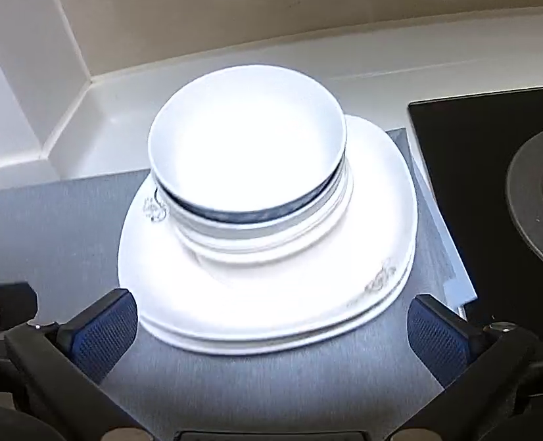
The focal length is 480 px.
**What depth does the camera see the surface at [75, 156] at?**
Estimated at 522 millimetres.

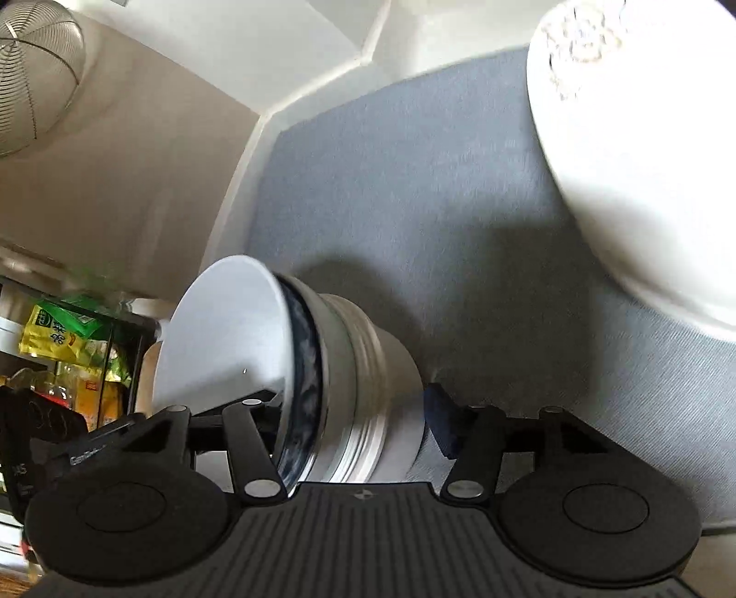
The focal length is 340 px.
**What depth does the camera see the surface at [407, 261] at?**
Estimated at 219 millimetres.

